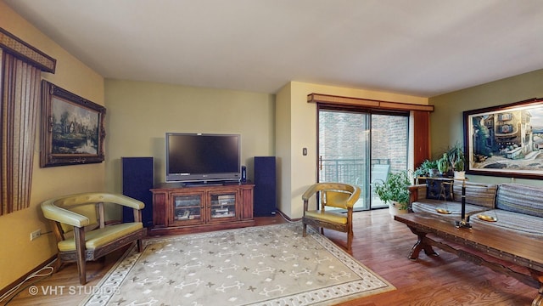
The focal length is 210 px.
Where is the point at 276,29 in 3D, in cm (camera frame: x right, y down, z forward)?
(5, -125, 210)

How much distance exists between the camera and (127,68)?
3.10 meters

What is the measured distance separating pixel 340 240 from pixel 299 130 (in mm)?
1889

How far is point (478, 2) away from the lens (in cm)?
172

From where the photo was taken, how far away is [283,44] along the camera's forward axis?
7.86 ft

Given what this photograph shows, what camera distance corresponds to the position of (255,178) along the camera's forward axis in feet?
12.9

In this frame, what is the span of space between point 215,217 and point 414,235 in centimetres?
310

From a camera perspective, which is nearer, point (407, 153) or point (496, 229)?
point (496, 229)

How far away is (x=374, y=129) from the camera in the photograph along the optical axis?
439 centimetres

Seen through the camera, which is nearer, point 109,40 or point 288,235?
point 109,40

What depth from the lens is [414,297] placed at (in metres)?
1.79

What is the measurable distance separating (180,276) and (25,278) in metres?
1.47

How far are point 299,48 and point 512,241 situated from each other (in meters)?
2.83

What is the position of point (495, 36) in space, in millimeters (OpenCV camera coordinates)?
(2398, -1252, 2213)

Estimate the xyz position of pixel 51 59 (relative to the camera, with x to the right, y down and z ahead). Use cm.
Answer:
(-231, -98, 216)

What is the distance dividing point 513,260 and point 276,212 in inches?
123

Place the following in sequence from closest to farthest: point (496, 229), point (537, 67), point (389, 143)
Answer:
point (496, 229) < point (537, 67) < point (389, 143)

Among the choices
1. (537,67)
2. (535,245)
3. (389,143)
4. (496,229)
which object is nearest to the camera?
(535,245)

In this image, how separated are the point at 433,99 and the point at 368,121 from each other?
169cm

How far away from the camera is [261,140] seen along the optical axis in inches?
171

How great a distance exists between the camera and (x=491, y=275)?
212 centimetres

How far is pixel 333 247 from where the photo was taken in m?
2.70

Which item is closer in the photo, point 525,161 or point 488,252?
point 488,252
